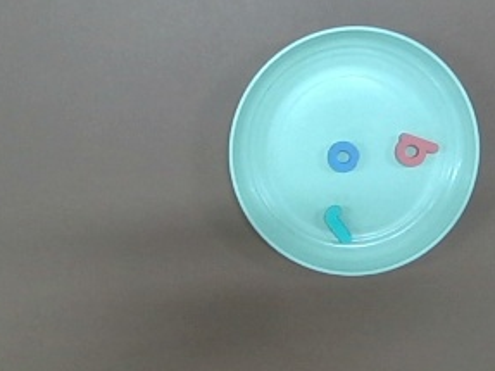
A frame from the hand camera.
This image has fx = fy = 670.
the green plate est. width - 0.196m
